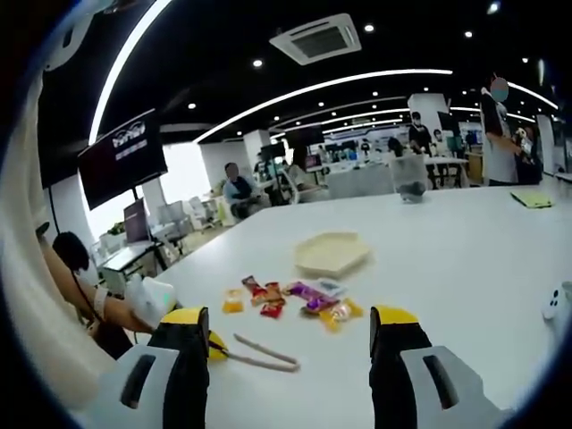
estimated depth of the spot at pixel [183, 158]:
4.635 meters
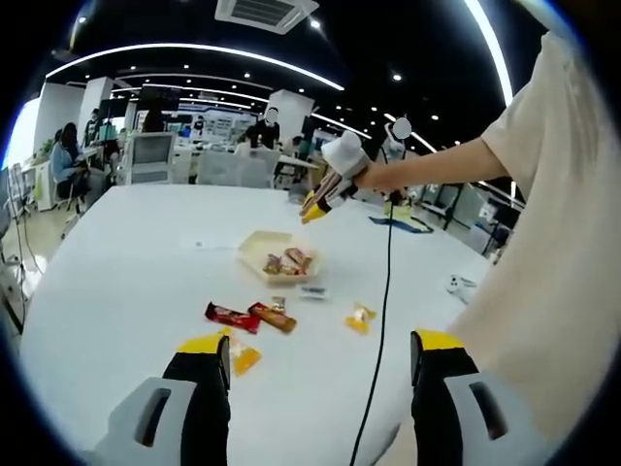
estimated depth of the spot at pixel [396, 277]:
0.622 meters
